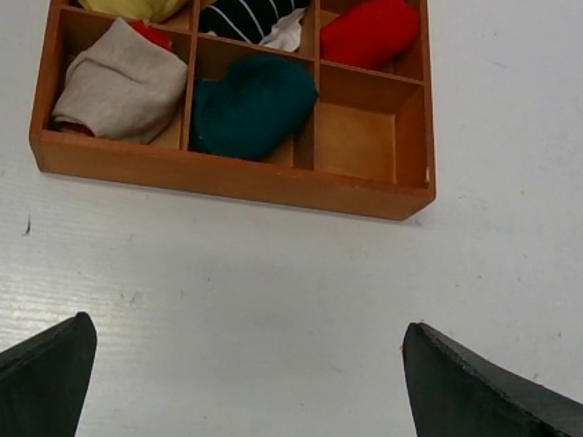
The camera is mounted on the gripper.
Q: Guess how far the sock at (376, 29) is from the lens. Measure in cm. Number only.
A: 39.0
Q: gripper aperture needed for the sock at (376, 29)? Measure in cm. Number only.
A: 4.6
